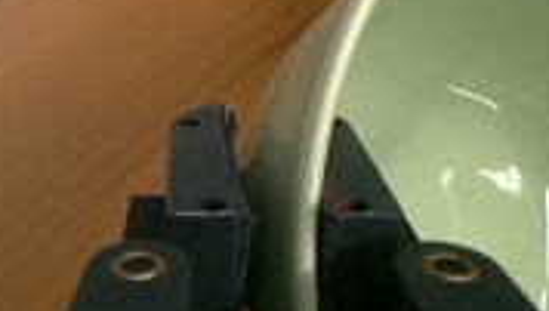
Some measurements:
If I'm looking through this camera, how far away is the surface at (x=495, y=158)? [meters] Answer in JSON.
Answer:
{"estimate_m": 0.187}
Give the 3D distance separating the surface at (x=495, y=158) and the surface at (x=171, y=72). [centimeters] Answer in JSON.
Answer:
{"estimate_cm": 11.7}
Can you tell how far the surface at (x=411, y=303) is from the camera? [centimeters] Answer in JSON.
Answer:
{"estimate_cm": 6.9}
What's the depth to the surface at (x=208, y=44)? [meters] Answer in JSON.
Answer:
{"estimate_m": 0.258}
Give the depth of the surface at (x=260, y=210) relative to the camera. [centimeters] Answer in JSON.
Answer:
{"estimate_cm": 9.2}
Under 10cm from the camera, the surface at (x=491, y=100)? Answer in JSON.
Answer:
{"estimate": false}
